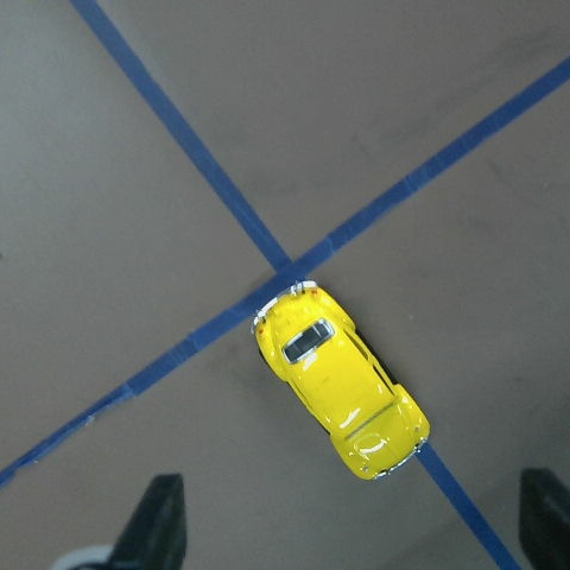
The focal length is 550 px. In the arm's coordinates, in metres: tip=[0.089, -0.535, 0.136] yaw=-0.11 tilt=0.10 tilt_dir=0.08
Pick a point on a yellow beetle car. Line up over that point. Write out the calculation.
Yellow beetle car: pixel (311, 344)
Where the gripper would land: (313, 394)
Gap right in the image: about 0.000 m
Gap up in the image: about 0.022 m
Image right, in the arm's axes = (cos(yaw), sin(yaw)) = (cos(-0.11), sin(-0.11)) = (0.994, -0.110)
Image up, in the arm's axes = (-sin(yaw), cos(yaw)) = (0.110, 0.994)
Move = gap right * image right + gap up * image up = 0.000 * (0.994, -0.110) + 0.022 * (0.110, 0.994) = (0.002, 0.022) m
Target = tip + move = (0.089, -0.535) + (0.002, 0.022) = (0.091, -0.513) m
Length of the move = sqrt(0.002^2 + 0.022^2) = 0.022 m
Lined up before the move (within 0.02 m)? 0.022 >= 0.02, so no
